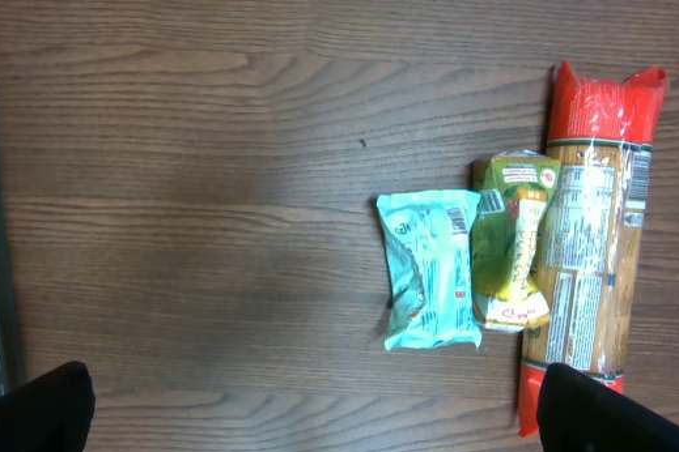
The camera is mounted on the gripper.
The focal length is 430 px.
### How far across, left or right, is the black striped barcode @ (637, 197) from the jaws?
25.5 cm to the right

### would 50 cm of forward travel leave the gripper short of the black striped barcode @ (637, 197)
True or false?
false

